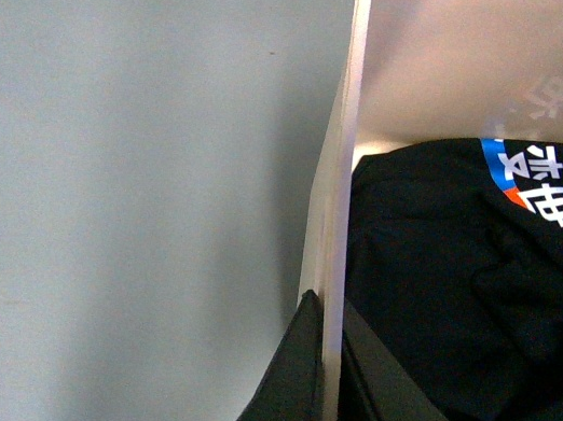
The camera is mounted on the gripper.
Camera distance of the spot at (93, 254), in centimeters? 36.0 cm.
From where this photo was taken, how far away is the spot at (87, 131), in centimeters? 38.9 cm.
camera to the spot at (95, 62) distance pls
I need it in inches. 16.0 in.
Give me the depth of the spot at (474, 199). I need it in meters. 0.287 m.
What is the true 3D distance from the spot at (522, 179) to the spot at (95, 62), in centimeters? 37.6 cm.
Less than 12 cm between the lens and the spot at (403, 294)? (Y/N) N.
